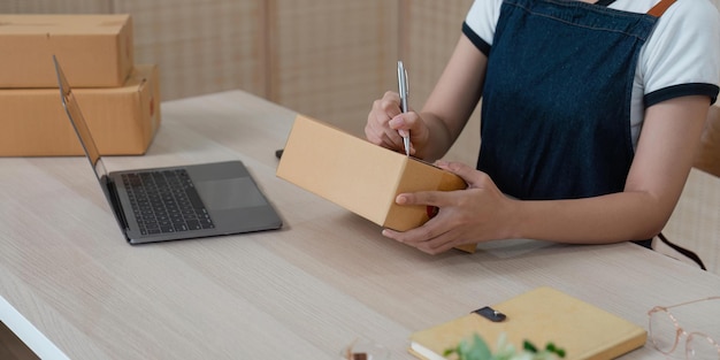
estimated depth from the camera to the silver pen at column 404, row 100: 6.7 ft
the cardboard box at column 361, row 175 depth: 6.3 ft
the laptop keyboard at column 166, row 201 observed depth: 6.8 ft
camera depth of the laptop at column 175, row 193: 6.9 ft
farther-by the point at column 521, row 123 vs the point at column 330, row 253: 1.0 ft
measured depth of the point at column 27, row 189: 7.1 ft
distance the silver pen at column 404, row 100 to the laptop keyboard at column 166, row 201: 1.2 ft
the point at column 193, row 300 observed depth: 5.9 ft
